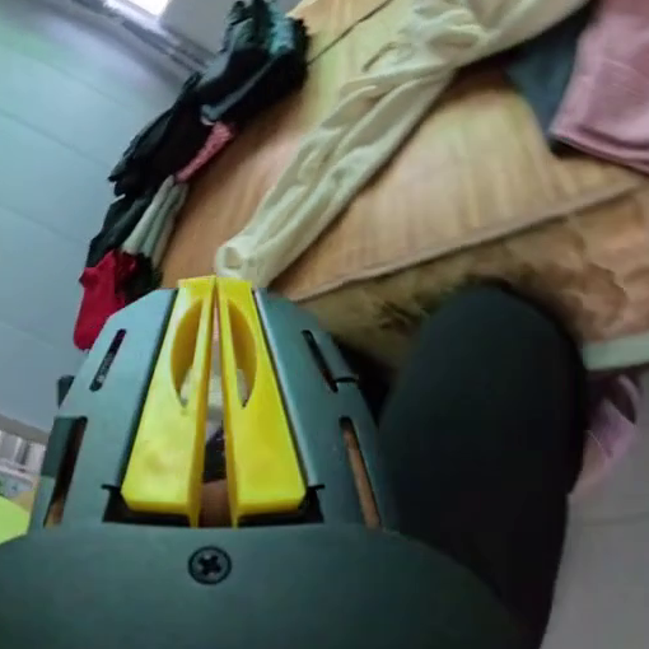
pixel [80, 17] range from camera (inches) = 73
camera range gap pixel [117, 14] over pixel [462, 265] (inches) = 61
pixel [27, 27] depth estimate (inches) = 61
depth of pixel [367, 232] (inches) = 19
